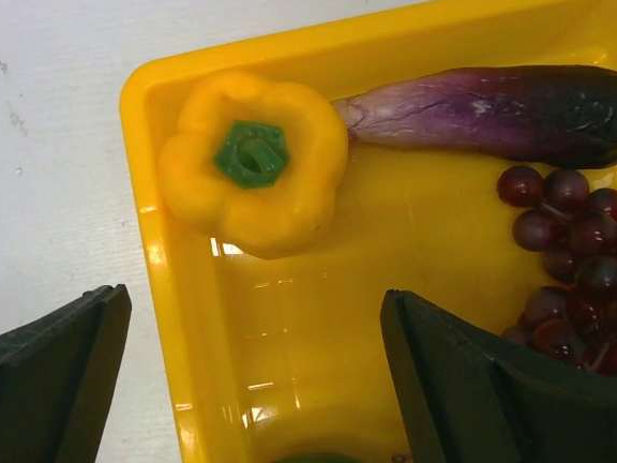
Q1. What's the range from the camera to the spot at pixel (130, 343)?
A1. 0.247 m

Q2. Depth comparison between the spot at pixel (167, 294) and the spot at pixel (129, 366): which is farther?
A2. the spot at pixel (129, 366)

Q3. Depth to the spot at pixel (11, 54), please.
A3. 0.249 m

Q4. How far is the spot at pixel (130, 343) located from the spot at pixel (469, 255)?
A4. 0.187 m

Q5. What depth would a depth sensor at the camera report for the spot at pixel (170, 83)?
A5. 0.189 m

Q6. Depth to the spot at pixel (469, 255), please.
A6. 0.247 m

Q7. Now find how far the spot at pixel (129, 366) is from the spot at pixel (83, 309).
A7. 0.152 m

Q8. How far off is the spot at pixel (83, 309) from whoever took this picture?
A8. 0.111 m

